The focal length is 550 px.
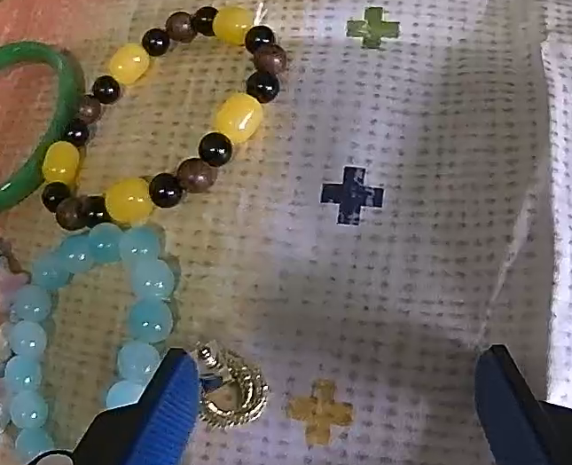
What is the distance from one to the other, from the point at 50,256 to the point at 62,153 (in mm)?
33

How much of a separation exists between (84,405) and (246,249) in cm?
6.2

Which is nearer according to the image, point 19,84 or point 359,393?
point 359,393

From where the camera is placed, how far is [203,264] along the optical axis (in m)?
0.145

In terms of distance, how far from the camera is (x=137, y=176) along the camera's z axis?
0.162 meters

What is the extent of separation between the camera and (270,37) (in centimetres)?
16.2

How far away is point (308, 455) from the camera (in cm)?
11.9

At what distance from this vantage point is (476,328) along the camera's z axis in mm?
120

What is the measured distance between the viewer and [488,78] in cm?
14.5

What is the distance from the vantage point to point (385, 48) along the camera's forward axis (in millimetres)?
158

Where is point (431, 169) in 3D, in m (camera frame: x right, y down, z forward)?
(0.038, -0.017, 0.139)

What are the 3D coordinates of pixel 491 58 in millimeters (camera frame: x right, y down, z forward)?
(60, -52, 148)

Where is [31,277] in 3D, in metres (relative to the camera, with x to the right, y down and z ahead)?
(-0.080, 0.014, 0.158)

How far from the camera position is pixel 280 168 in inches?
5.93

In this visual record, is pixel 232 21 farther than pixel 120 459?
Yes

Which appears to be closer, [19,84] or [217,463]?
[217,463]

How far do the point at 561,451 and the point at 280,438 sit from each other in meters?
0.069

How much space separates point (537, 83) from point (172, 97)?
0.367ft

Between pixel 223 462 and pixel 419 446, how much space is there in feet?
0.154

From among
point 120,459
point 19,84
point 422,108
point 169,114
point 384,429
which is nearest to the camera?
point 120,459

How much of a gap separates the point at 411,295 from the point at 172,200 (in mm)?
71

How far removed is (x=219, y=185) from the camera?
153 mm

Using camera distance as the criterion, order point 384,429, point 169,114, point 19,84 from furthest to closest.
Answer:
point 19,84
point 169,114
point 384,429
